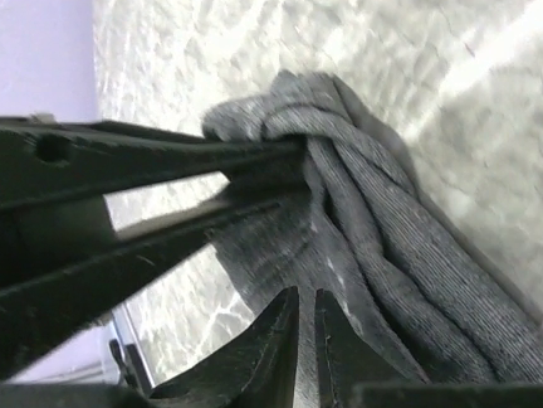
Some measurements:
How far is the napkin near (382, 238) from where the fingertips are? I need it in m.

0.030

